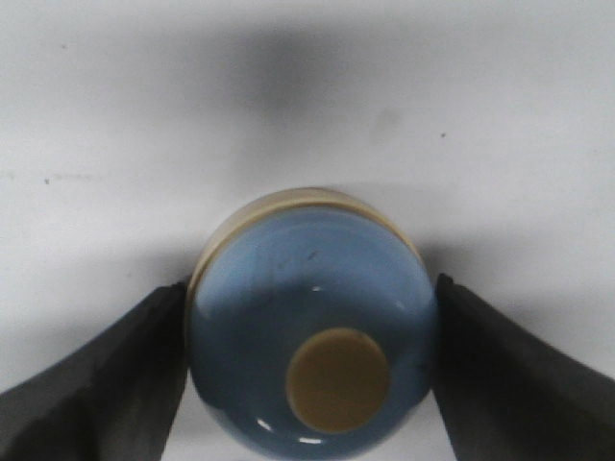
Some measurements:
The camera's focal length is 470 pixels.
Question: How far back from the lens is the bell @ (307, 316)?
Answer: approximately 0.091 meters

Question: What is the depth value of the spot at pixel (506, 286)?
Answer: approximately 0.141 meters

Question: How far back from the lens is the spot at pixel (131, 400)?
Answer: approximately 0.085 meters

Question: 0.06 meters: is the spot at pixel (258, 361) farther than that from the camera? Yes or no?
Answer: yes

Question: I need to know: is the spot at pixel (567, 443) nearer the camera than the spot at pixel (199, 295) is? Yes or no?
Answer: yes

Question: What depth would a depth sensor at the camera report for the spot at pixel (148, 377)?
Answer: approximately 0.092 meters

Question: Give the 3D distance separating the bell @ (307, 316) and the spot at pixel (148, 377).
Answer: approximately 0.033 meters

